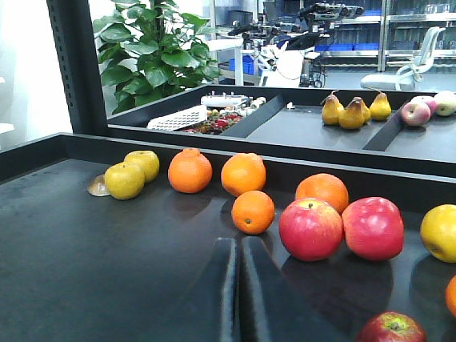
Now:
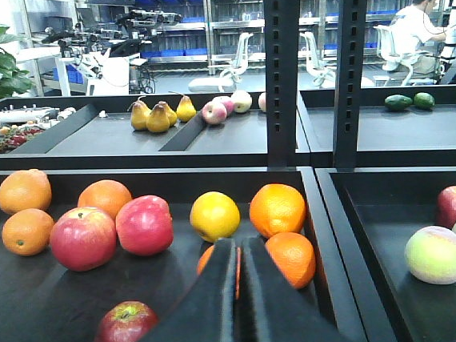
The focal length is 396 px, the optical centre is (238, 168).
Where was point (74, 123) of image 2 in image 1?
[267, 112]
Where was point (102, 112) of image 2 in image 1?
[290, 104]
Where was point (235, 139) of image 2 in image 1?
[445, 146]
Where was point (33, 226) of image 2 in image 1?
[260, 207]
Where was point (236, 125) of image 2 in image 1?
[440, 129]
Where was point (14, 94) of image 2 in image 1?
[204, 81]
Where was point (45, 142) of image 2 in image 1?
[246, 128]
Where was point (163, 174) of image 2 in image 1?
[379, 175]
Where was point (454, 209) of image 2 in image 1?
out of view
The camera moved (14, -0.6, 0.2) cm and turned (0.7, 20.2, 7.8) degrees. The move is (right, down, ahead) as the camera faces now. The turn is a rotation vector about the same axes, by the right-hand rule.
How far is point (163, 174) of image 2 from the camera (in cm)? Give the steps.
Same point in image 1: (379, 175)
Lens distortion: small
Without the rotation = (379, 175) rotated by (-0.7, -20.2, -7.8) degrees = (234, 170)
Parallax in x = 234 - 163 = 71 px
Pixels from centre = 234 - 238 = -4 px
Depth = (focal length * move right - pixels from centre * move ahead) / parallax = (396 * 14 - (-4) * 0.2) / 71 = (5544 - (-0.8)) / 71 = 5544.8 / 71 = 78.1 cm
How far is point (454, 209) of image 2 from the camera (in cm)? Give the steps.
Same point in image 1: out of view, so can't triangulate
Depth by eye: about 64.5 cm
